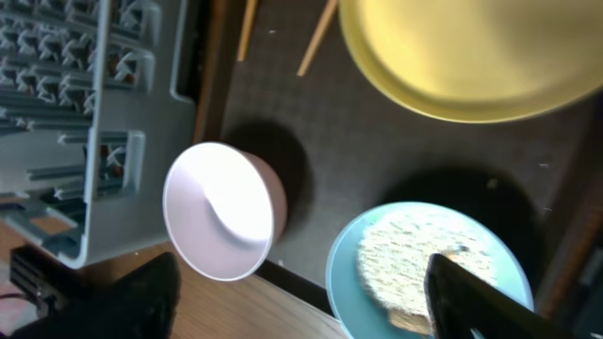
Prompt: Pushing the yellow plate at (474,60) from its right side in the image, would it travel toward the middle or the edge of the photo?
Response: The middle

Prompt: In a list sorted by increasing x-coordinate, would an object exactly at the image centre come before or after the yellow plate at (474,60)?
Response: Before

